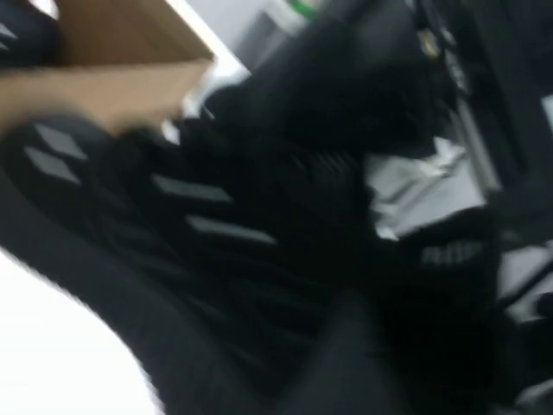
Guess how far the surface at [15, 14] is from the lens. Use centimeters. Its depth is about 40.2 cm.
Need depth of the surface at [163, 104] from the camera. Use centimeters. 40.6 cm.
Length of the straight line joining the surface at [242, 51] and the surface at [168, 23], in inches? About 39.5 in.
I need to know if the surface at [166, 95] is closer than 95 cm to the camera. Yes
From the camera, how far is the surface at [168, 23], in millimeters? 442 mm.
